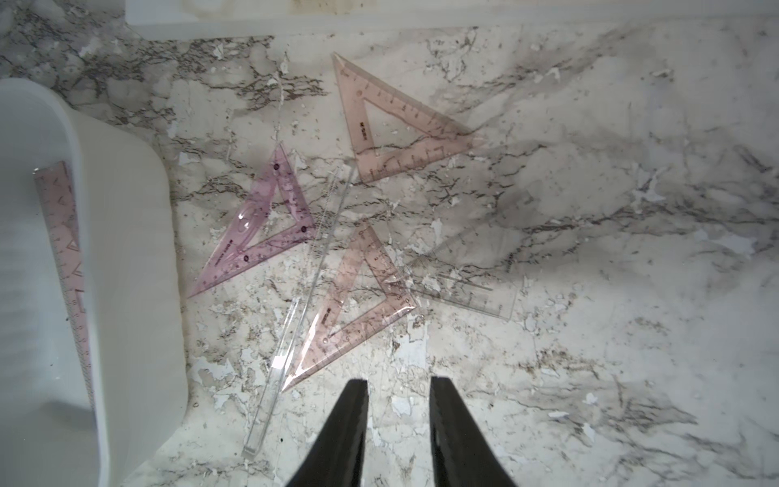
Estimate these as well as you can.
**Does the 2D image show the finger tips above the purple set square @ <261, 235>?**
No

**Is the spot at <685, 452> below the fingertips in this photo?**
Yes

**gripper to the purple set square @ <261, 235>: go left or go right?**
Left

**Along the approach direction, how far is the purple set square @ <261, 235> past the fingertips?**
11.9 centimetres

